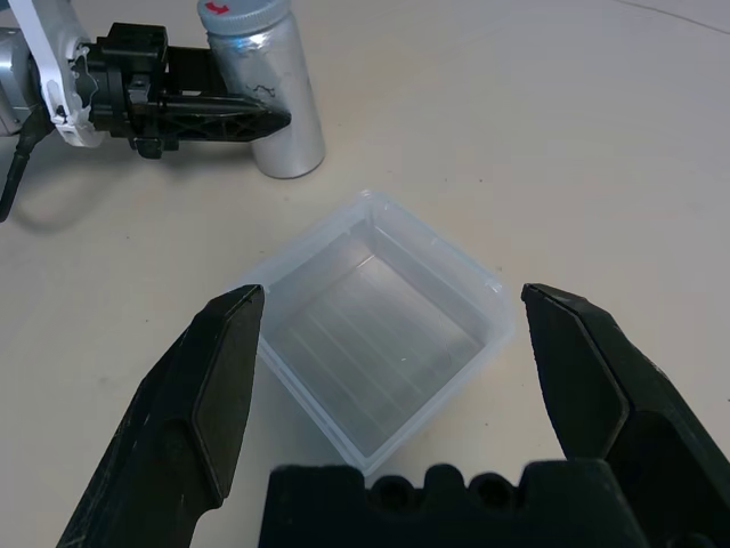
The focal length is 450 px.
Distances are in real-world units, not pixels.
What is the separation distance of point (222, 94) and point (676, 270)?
0.946ft

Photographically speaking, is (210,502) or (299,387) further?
(299,387)

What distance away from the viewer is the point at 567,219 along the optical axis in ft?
0.897

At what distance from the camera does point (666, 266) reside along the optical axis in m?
0.246

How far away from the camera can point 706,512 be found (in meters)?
0.065

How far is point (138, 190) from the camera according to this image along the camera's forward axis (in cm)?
33.7

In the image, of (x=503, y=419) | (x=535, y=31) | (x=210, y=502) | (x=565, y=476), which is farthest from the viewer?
(x=535, y=31)

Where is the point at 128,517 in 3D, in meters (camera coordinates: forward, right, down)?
(0.063, -0.033, 0.035)

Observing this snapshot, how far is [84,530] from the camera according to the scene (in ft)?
0.197

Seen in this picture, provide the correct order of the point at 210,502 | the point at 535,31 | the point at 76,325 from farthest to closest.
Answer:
the point at 535,31, the point at 76,325, the point at 210,502

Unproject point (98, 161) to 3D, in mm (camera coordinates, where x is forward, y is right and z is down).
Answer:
(366, -212, -91)

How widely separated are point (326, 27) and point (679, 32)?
32.1cm

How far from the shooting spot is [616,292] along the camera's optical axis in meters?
0.239

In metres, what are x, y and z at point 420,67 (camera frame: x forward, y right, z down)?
(0.397, 0.054, -0.181)

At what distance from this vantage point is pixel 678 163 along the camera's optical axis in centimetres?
29.2

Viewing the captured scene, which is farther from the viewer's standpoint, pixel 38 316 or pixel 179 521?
pixel 38 316

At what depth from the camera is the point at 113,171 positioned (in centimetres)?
35.4

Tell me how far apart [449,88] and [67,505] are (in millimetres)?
371

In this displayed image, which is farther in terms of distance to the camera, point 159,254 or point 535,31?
point 535,31

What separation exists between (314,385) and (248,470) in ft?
0.160

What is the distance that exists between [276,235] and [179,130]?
0.086 meters

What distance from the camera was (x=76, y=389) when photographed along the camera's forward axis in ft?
0.778

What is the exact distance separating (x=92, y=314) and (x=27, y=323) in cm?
4.1
